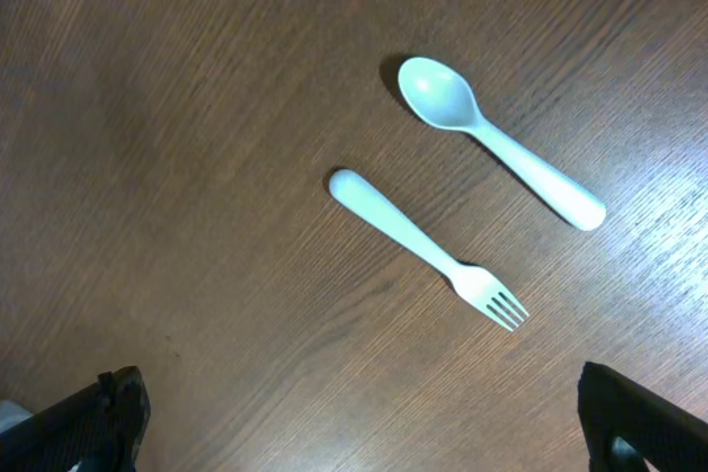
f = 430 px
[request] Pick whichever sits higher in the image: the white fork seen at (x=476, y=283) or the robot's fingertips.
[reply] The white fork seen at (x=476, y=283)
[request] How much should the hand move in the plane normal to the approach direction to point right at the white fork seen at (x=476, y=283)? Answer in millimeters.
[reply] Right by 85 millimeters; down by 81 millimeters
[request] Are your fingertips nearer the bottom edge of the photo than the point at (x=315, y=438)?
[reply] Nope
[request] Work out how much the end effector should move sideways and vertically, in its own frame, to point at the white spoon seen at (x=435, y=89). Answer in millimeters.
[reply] Right by 50 millimeters; up by 44 millimeters
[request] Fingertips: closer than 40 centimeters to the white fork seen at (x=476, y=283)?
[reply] Yep
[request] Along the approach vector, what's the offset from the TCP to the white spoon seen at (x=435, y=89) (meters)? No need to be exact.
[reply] About 0.20 meters
